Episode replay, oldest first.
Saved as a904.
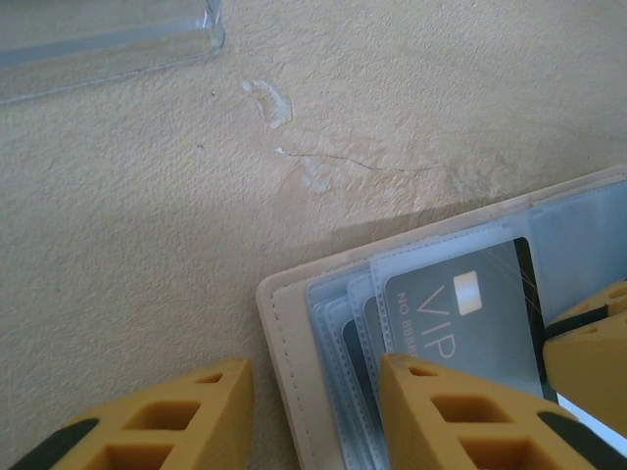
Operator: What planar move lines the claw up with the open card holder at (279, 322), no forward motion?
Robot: Left: 0.8 cm, up: 1.0 cm.
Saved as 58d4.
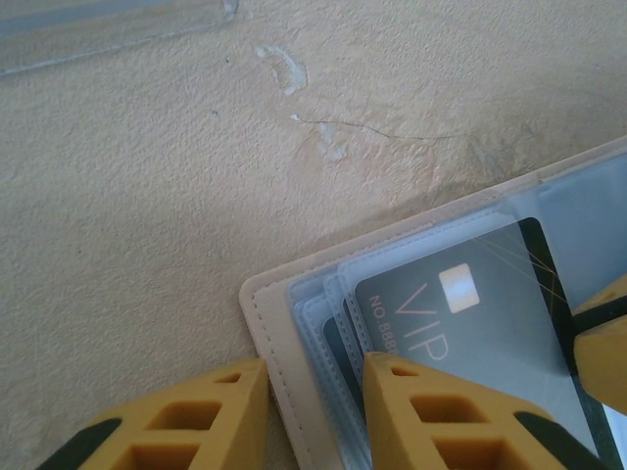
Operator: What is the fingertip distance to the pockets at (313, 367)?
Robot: Approximately 0.4 cm.
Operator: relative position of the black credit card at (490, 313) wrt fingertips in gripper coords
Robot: Right: 5.1 cm, up: 0.3 cm, forward: 1.9 cm.
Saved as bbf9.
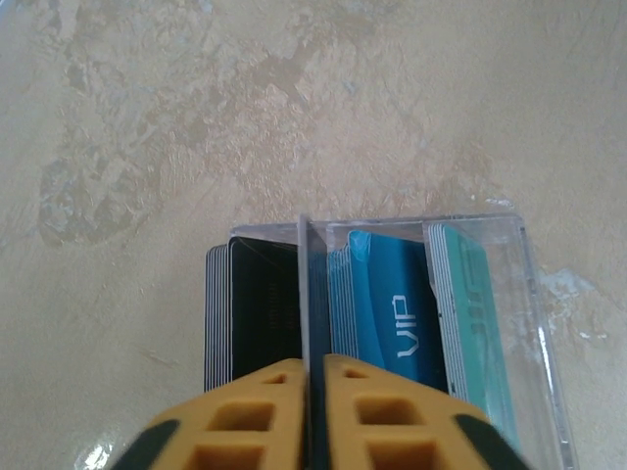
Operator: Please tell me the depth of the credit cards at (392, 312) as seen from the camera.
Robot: Approximately 12.9 cm.
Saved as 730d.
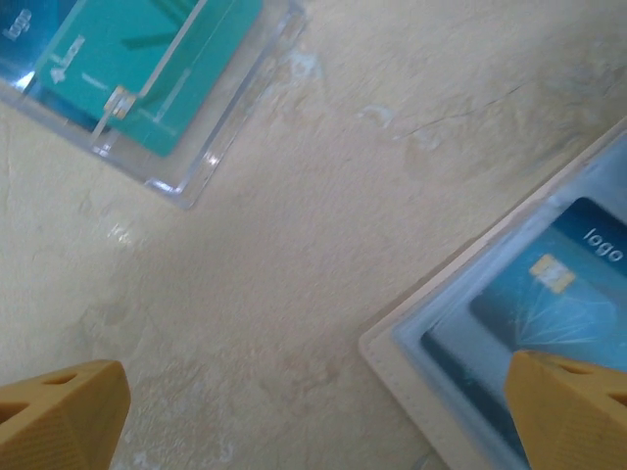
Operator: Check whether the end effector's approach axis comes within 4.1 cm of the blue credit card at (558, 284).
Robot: Nope.
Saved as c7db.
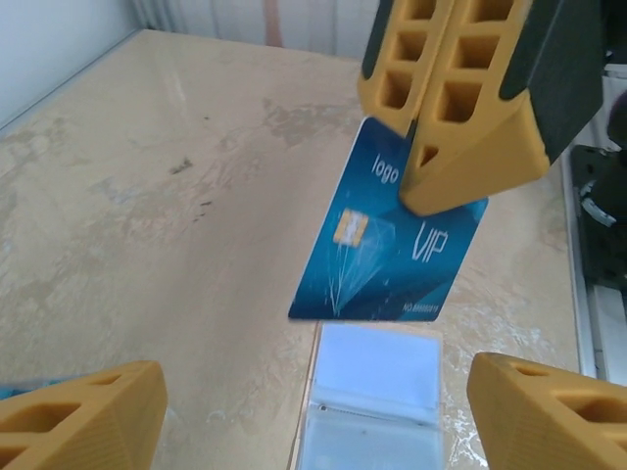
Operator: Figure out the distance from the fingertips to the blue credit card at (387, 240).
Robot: Approximately 4.2 cm.
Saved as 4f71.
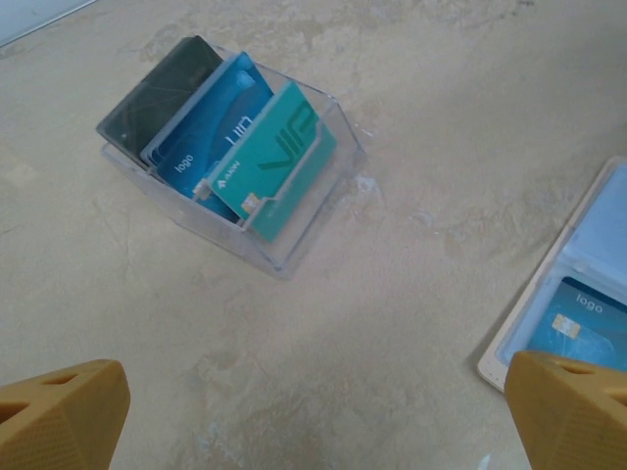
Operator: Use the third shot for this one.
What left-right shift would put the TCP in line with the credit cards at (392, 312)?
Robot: Right: 2.7 cm.
